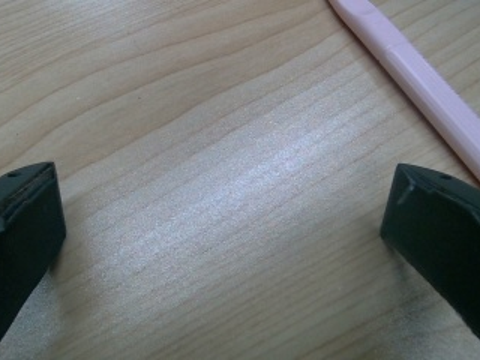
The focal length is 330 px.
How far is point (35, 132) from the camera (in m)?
0.108
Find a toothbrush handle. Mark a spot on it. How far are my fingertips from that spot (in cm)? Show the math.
Where the fingertips would meet: at (232, 198), depth ~ 11.2 cm
Toothbrush handle: at (441, 101), depth ~ 11.4 cm
Forward = object depth - fingertip depth = 11.4 - 11.2 = 0.2 cm
Right of the fingertips ~ 7.4 cm
Down from the fingertips ~ -3.4 cm
Distance = sqrt(forward**2 + right**2 + down**2) = sqrt(0.2**2 + 7.4**2 + (-3.4)**2) = 8.1 cm
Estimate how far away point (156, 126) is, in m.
0.110
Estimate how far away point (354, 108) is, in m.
0.114
